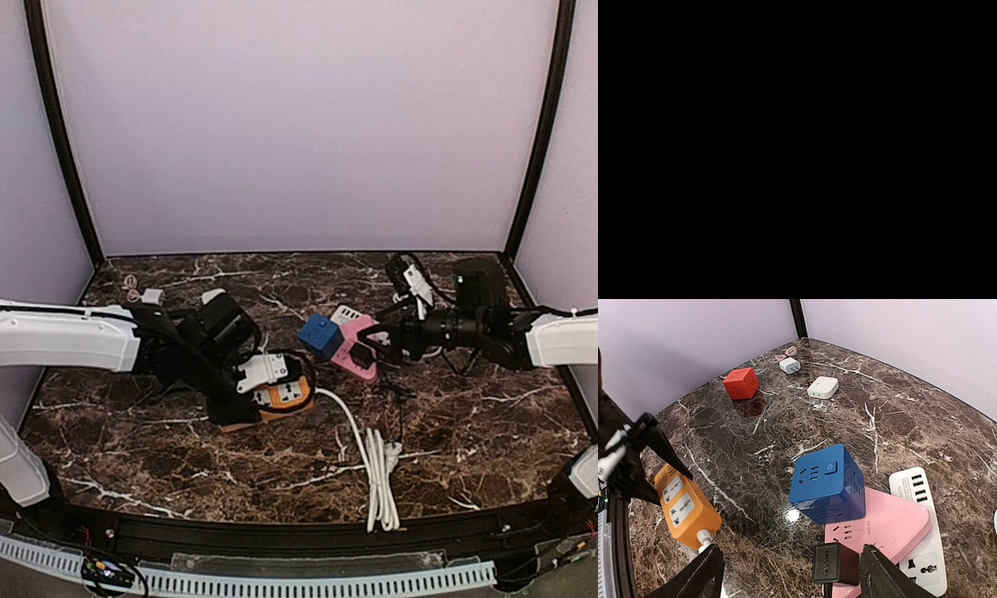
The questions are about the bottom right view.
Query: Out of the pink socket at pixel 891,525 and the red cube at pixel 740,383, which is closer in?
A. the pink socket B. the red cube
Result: A. the pink socket
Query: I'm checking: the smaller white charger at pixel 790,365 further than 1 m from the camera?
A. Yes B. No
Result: B. No
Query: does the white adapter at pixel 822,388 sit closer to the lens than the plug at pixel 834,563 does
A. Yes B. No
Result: B. No
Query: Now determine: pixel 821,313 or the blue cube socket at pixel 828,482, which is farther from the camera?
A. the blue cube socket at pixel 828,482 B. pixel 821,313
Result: B. pixel 821,313
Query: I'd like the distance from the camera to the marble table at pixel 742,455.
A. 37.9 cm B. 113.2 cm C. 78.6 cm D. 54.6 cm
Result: A. 37.9 cm
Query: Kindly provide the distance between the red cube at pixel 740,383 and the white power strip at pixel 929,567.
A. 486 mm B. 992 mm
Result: A. 486 mm
